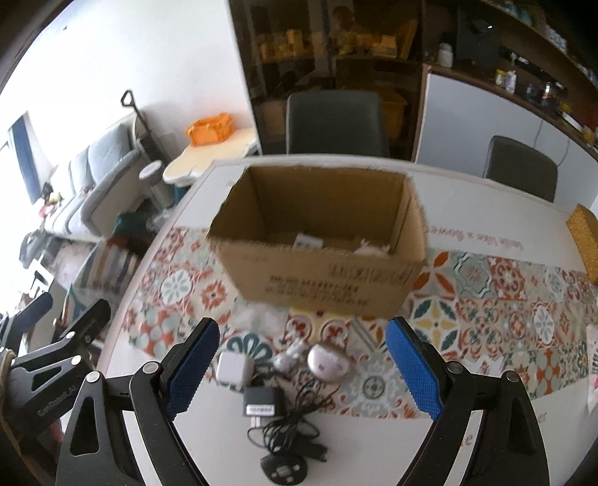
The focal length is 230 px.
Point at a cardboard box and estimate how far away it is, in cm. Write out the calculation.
Location: (347, 206)
Edges: (310, 309), (324, 168)
Span in the image = √((324 − 310)² + (309 − 168)²) = 142 px
Physical span ≈ 19.8 cm
Distance = focal length × physical span / span in the image = 230 × 19.8 / 142 = 32.1 cm
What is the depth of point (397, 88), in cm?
86.5
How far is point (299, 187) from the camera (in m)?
0.329
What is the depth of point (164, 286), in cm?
39.6
